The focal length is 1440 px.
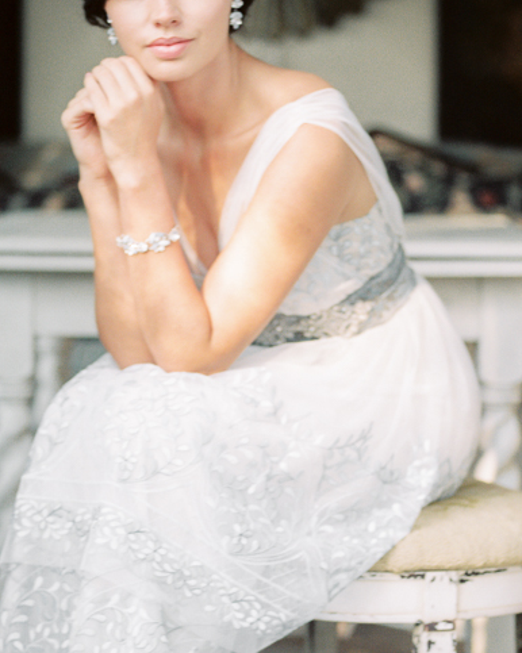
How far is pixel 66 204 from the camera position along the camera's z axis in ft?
13.8

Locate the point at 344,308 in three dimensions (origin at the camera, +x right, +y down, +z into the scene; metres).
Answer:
(0.13, -0.03, 2.22)

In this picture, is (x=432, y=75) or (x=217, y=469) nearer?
(x=217, y=469)

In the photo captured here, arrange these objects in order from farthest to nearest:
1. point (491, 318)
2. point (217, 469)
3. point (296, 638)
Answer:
1. point (296, 638)
2. point (491, 318)
3. point (217, 469)

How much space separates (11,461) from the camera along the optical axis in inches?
105

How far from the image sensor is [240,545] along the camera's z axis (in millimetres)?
1873

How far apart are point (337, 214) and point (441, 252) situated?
2.01ft

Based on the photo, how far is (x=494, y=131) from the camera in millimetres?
4607

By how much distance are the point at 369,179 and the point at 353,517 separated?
1.68ft

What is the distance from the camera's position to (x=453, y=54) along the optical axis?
4618mm

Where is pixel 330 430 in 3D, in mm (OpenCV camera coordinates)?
(97, 146, 2023)

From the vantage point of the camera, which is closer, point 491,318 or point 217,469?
point 217,469

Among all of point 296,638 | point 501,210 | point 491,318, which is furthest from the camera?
point 501,210

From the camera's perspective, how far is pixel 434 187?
4.26 metres

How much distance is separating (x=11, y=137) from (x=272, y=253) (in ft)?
9.19

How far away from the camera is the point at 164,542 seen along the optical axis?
183cm

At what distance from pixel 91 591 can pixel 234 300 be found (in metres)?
0.43

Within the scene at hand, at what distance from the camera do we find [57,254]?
2.63 metres

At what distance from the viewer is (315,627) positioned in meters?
2.46

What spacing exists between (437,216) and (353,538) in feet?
4.80

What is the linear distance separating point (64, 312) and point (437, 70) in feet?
7.58

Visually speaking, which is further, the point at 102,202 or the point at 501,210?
the point at 501,210

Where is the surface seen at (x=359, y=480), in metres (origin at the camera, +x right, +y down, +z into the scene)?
(0.14, 0.22, 2.03)
